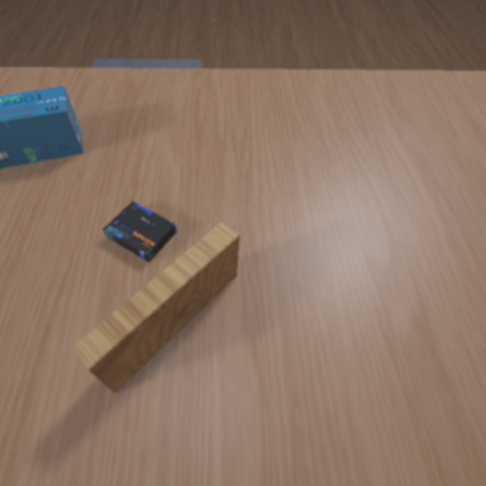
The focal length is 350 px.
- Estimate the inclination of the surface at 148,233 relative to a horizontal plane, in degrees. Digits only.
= 0
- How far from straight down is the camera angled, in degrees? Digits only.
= 35
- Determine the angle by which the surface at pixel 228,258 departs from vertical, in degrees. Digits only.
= 0
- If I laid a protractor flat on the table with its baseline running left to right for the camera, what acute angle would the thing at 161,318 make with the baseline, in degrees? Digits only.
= 49
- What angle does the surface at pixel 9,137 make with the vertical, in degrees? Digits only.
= 0
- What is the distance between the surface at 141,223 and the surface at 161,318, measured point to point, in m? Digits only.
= 0.119
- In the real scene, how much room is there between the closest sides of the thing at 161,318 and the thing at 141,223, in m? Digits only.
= 0.049
